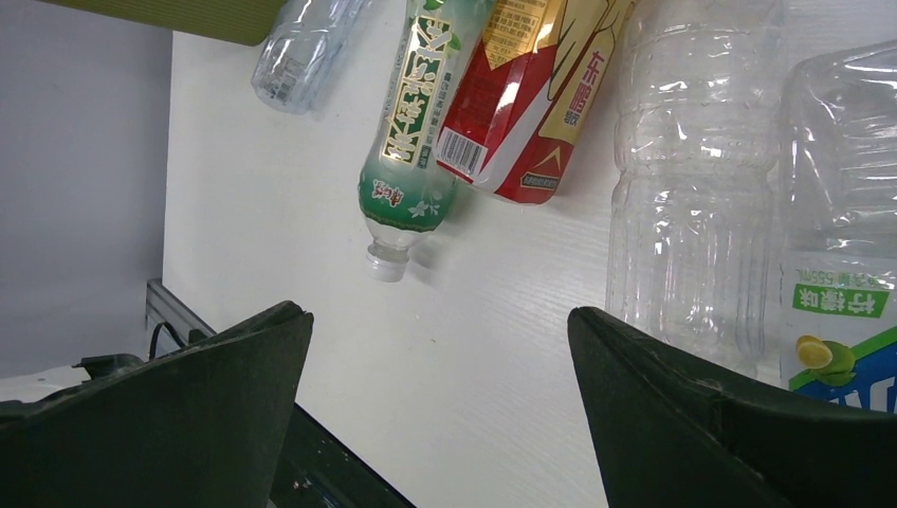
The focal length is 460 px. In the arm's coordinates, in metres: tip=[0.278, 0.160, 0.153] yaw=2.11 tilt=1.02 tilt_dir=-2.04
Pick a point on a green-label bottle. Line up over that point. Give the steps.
Green-label bottle: pixel (407, 127)
Where the gripper would land: (607, 271)
Error right in the image ≈ -0.102 m
Error up in the image ≈ 0.084 m
Image right, in the arm's axes = (cos(yaw), sin(yaw)) = (cos(2.11), sin(2.11)) = (-0.513, 0.858)
Image up, in the arm's axes = (-sin(yaw), cos(yaw)) = (-0.858, -0.513)
Move = error right × image right + error up × image up = -0.102 × (-0.513, 0.858) + 0.084 × (-0.858, -0.513) = (-0.020, -0.131) m
Target = tip + move = (0.278, 0.160) + (-0.020, -0.131) = (0.258, 0.029) m
Length of the move = √((-0.020)² + (-0.131)²) = 0.133 m
Lined up already (within 0.02 m)? 0.133 ≥ 0.02, so no
